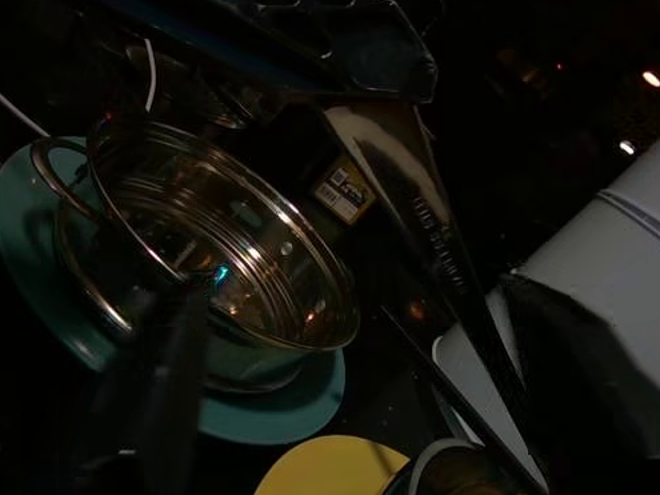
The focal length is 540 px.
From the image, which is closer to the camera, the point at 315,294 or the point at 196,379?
the point at 196,379

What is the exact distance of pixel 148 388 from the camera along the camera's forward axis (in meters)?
0.07

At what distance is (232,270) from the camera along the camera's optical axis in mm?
322

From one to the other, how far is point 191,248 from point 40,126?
0.386 feet

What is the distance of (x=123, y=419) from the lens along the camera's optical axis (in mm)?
69

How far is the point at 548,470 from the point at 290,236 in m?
0.27

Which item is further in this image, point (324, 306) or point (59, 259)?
point (324, 306)

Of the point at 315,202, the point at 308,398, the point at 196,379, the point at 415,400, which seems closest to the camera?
the point at 196,379

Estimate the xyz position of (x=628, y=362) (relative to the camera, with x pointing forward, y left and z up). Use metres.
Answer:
(0.081, -0.044, -0.017)

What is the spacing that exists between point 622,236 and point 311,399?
0.912 ft

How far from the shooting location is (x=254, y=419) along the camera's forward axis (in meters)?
0.25

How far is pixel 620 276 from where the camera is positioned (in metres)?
0.39

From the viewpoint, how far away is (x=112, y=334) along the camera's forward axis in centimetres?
22.1

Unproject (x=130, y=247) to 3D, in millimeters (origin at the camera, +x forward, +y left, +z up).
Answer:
(220, 83, 0)

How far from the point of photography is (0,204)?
227 mm

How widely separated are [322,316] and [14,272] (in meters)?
0.17

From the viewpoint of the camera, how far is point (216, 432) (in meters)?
0.22

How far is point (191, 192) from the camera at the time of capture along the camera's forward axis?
0.32 m

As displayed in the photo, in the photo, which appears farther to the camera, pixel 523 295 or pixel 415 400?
pixel 415 400

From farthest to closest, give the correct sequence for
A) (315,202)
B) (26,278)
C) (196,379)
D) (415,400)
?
(315,202), (415,400), (26,278), (196,379)

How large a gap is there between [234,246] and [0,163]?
0.13 meters

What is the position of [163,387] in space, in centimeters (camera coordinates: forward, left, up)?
(7.5, 2.3, -1.9)

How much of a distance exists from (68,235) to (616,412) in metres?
0.22
